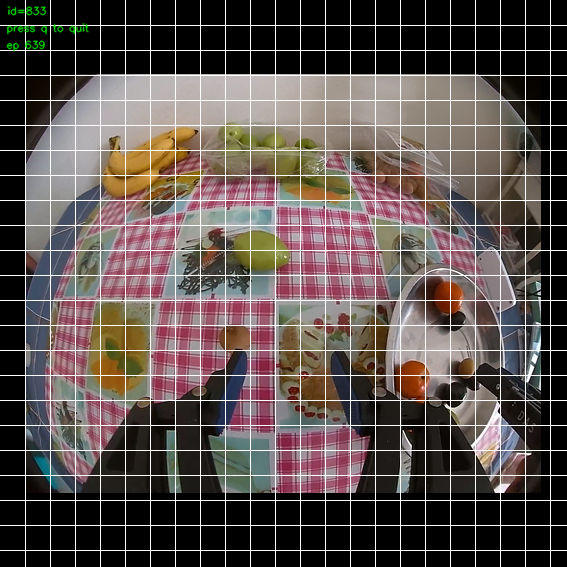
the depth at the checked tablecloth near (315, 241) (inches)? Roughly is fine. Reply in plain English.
From the lens, the checked tablecloth near (315, 241) is about 9 in away.
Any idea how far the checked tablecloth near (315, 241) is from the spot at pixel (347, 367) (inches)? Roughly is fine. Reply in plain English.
The actual distance between the checked tablecloth near (315, 241) and the spot at pixel (347, 367) is close to 6 in.
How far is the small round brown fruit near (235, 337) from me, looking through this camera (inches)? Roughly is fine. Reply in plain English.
Seen from the camera, the small round brown fruit near (235, 337) lies at a depth of 6 in.
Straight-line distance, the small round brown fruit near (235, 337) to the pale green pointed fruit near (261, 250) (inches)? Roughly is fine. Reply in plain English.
The estimated distance from the pale green pointed fruit near (261, 250) to the small round brown fruit near (235, 337) is 3 in.
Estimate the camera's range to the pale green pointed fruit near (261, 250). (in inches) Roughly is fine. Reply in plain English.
The range from the camera to the pale green pointed fruit near (261, 250) is 7 in.
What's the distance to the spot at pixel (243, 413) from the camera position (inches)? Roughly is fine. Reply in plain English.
In camera coordinates, the spot at pixel (243, 413) has a depth of 6 in.
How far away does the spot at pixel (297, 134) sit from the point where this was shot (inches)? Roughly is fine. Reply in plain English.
Judging by eye, the spot at pixel (297, 134) is 11 in from the camera.
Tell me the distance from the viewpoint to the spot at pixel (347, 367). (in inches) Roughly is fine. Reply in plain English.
The camera is separated from the spot at pixel (347, 367) by 4 in.
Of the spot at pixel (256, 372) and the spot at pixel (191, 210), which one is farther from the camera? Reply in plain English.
Of the spot at pixel (191, 210) and the spot at pixel (256, 372), the more remote from the camera is the spot at pixel (191, 210).
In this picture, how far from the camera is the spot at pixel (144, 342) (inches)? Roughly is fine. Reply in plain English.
From the lens, the spot at pixel (144, 342) is about 7 in away.
